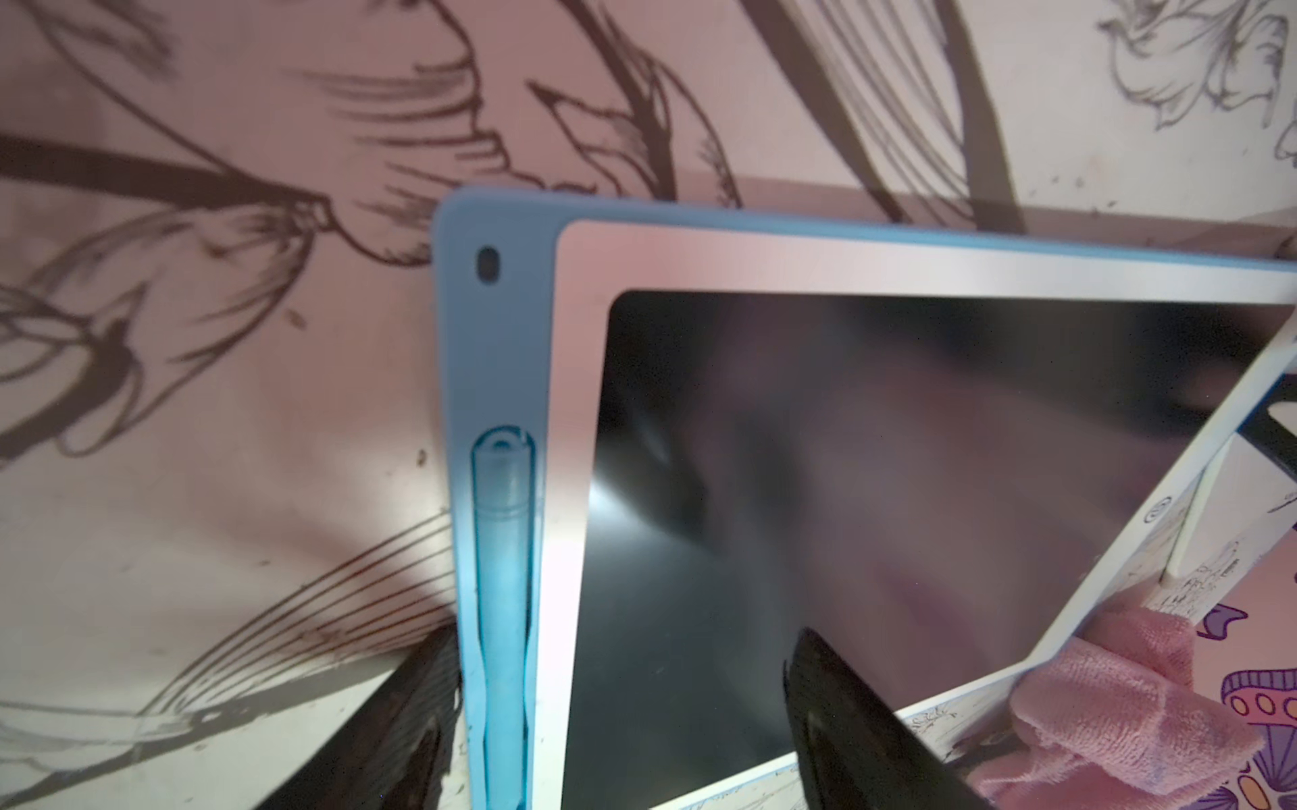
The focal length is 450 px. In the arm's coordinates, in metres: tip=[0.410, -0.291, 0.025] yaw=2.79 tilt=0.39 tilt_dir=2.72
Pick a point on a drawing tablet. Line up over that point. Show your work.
Drawing tablet: pixel (867, 434)
Going straight down, the gripper lands at: (621, 638)
Offset right in the picture ≈ 0.053 m
Offset up in the picture ≈ 0.039 m
Picture right, in the arm's axes = (cos(yaw), sin(yaw)) = (cos(2.79), sin(2.79)) = (-0.939, 0.344)
Picture up, in the arm's axes = (-sin(yaw), cos(yaw)) = (-0.344, -0.939)
Move = offset right · picture right + offset up · picture up = 0.053 · (-0.939, 0.344) + 0.039 · (-0.344, -0.939) = (-0.063, -0.018) m
Goal = tip + move = (0.410, -0.291) + (-0.063, -0.018) = (0.347, -0.309) m
Length of the move = √((-0.063)² + (-0.018)²) = 0.066 m
Lined up to begin with (within 0.02 m)? 0.066 ≥ 0.02, so no
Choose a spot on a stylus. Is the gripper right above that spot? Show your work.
Stylus: pixel (502, 451)
Going straight down, the gripper lands at: (621, 638)
Offset right in the picture ≈ -0.019 m
Offset up in the picture ≈ 0.051 m
Picture right, in the arm's axes = (cos(yaw), sin(yaw)) = (cos(2.79), sin(2.79)) = (-0.939, 0.344)
Picture up, in the arm's axes = (-sin(yaw), cos(yaw)) = (-0.344, -0.939)
Move = offset right · picture right + offset up · picture up = -0.019 · (-0.939, 0.344) + 0.051 · (-0.344, -0.939) = (0.000, -0.054) m
Goal = tip + move = (0.410, -0.291) + (0.000, -0.054) = (0.410, -0.345) m
Length of the move = √(0.000² + (-0.054)²) = 0.054 m
Lined up (within 0.02 m)? 0.054 ≥ 0.02, so no
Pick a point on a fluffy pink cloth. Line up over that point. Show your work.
Fluffy pink cloth: pixel (1132, 744)
Going straight down, the gripper lands at: (621, 638)
Offset right in the picture ≈ 0.259 m
Offset up in the picture ≈ -0.166 m
Picture right, in the arm's axes = (cos(yaw), sin(yaw)) = (cos(2.79), sin(2.79)) = (-0.939, 0.344)
Picture up, in the arm's axes = (-sin(yaw), cos(yaw)) = (-0.344, -0.939)
Move = offset right · picture right + offset up · picture up = 0.259 · (-0.939, 0.344) + (-0.166) · (-0.344, -0.939) = (-0.186, 0.245) m
Goal = tip + move = (0.410, -0.291) + (-0.186, 0.245) = (0.224, -0.046) m
Length of the move = √((-0.186)² + 0.245²) = 0.308 m
Lined up to begin with (within 0.02 m)? 0.308 ≥ 0.02, so no
